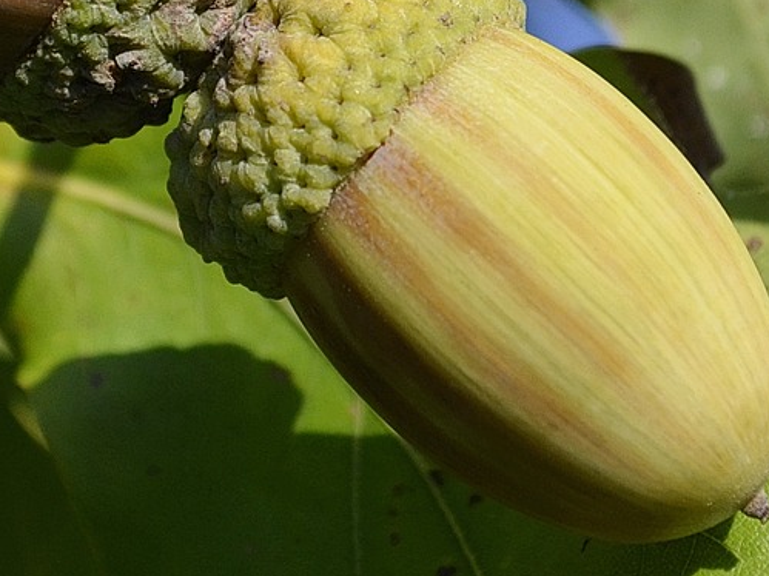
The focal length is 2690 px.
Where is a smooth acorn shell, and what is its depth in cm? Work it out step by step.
Location: (550, 302)
Edges: (392, 131), (740, 507)
Size in the image = √((740 - 392)² + (507 - 131)²) = 512 px
True size ≈ 2.3 cm
Depth = focal length · true size / size in the image = 2690 · 2.3 / 512 = 12.1 cm
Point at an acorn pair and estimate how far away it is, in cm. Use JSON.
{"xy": [287, 73], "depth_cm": 12.8}
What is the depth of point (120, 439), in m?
0.147
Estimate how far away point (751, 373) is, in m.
0.122
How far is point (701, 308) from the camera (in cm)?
12.1
